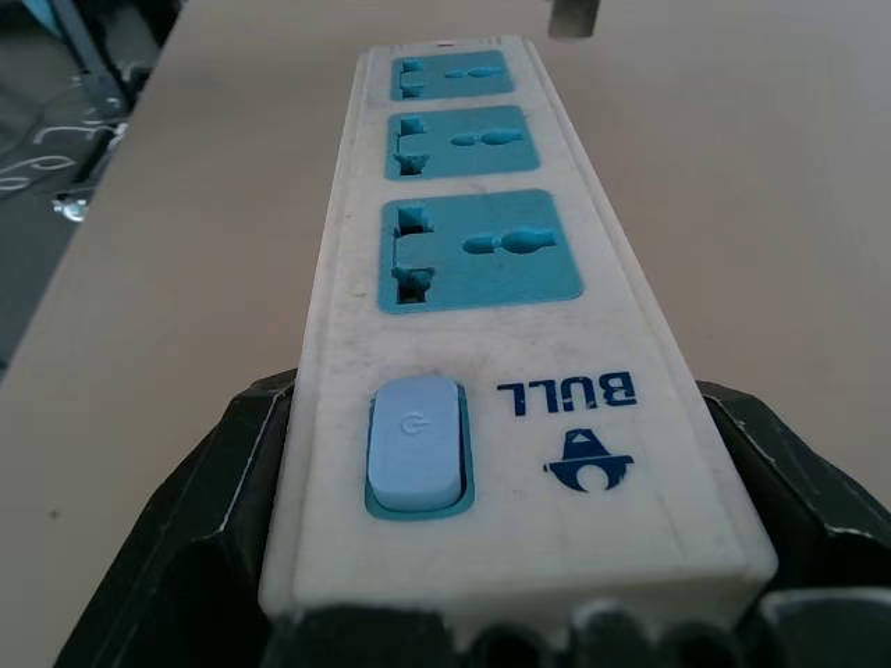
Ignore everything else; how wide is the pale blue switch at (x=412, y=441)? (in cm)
Measured across, the pale blue switch at (x=412, y=441) comes to 1.1 centimeters.
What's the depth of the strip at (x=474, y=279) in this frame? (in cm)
The strip at (x=474, y=279) lies at roughly 9.2 centimeters from the camera.
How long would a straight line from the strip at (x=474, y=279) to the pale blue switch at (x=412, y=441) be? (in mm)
Going straight from the strip at (x=474, y=279) to the pale blue switch at (x=412, y=441) covers 35 millimeters.
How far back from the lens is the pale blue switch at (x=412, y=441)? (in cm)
The pale blue switch at (x=412, y=441) has a depth from the camera of 6.7 centimeters.
